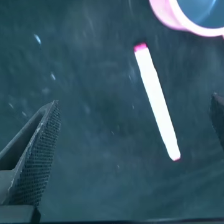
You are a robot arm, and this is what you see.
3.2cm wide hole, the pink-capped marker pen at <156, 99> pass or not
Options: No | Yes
Yes
